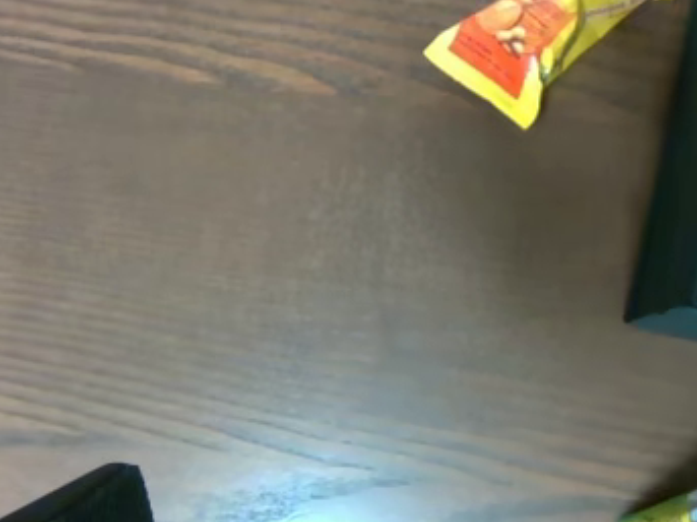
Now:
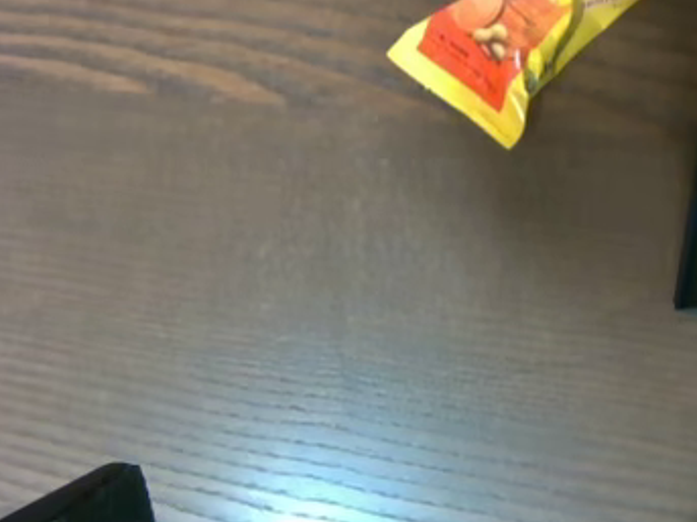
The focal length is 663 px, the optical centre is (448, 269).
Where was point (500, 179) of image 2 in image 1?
[515, 157]
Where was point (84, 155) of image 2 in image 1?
[160, 134]
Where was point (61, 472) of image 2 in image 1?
[133, 407]
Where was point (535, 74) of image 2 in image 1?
[547, 68]
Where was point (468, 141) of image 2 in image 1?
[488, 126]
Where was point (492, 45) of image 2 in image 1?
[513, 43]
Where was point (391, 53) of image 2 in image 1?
[426, 52]
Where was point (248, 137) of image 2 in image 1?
[303, 120]
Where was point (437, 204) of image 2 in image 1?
[464, 177]
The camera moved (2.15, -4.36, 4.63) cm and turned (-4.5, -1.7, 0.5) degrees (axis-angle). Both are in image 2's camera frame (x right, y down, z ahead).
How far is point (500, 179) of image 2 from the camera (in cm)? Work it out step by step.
In image 1: (515, 157)
Lens distortion: small
Without the rotation = (515, 157) rotated by (4.5, 1.7, -0.5) degrees = (535, 101)
Parallax in y = 101 - 179 = -78 px
Pixels from centre = 101 - 269 = -168 px
Depth = (focal length * move down - pixels from centre * move ahead) / parallax = (663 * (-4.36) - (-168) * 4.63) / (-78) = (-2890.68 - (-777.84)) / (-78) = -2112.84 / (-78) = 27.1 cm
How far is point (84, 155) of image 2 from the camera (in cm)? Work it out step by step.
In image 1: (160, 134)
Lens distortion: small
Without the rotation = (160, 134) rotated by (4.5, 1.7, -0.5) degrees = (176, 83)
Parallax in x = 176 - 84 = 92 px
Pixels from centre = 176 - 448 = -272 px
Depth = (focal length * move right - pixels from centre * move ahead) / parallax = (663 * 2.15 - (-272) * 4.63) / 92 = (1425.45 - (-1259.36)) / 92 = 2684.81 / 92 = 29.2 cm
